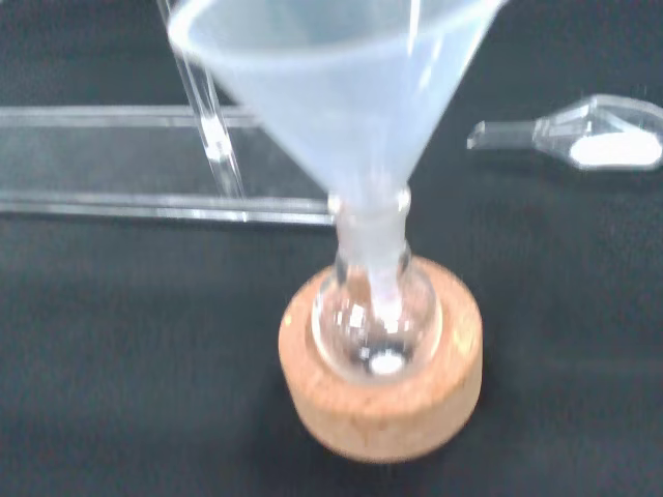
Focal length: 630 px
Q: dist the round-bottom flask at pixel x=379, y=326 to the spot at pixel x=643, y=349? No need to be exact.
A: Approx. 4in
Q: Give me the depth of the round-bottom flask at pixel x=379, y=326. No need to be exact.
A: Approx. 9in
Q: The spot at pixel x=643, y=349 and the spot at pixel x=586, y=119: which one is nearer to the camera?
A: The spot at pixel x=643, y=349
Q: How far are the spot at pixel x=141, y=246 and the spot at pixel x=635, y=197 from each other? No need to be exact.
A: Approx. 10in
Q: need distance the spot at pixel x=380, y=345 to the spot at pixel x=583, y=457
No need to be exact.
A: Approx. 3in
